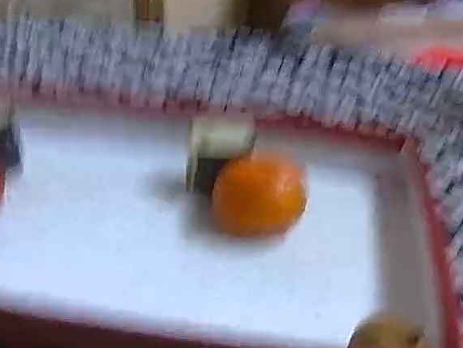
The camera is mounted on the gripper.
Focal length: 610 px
What would you say the width of the small orange fruit at (x=259, y=196) is? No need to be exact. Tell me briefly. Answer: 0.04 metres
How far do you reckon the small orange fruit at (x=259, y=196) is from the red-rimmed white tray at (x=106, y=269)? No need to be exact. Tell me briefly. Answer: ~0.08 metres
